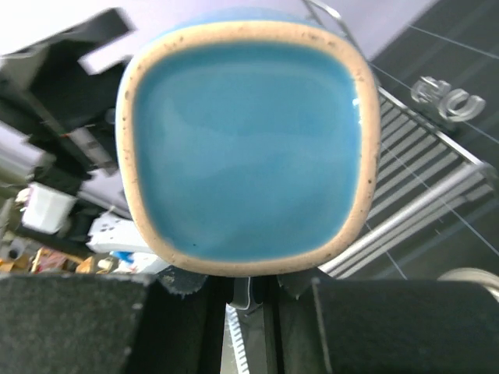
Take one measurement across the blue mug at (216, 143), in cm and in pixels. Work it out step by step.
Physical size ~ 5.8 cm
Edges: (118, 150), (378, 133)
Size in pixels = sqrt((378 - 118)**2 + (150 - 133)**2) = 261 px
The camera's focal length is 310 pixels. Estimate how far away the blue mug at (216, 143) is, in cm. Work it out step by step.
Distance from the camera = focal length * physical size / size in pixels = 310 * 5.8 / 261 = 6.9 cm
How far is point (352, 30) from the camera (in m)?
0.699
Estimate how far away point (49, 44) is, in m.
0.190
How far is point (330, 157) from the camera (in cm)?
7.0
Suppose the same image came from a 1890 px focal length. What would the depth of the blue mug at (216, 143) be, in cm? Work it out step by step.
Distance from the camera = focal length * physical size / size in pixels = 1890 * 5.8 / 261 = 42.0 cm
